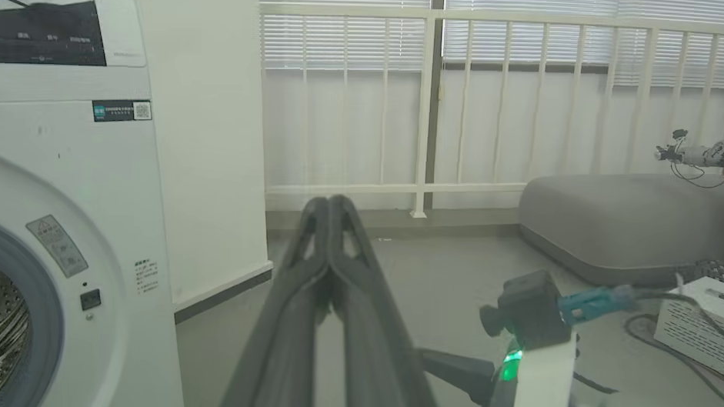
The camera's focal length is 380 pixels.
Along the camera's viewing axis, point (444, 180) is 209 cm out.
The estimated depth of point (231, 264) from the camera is 135 cm.
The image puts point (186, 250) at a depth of 119 cm.
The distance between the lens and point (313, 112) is 190 cm.
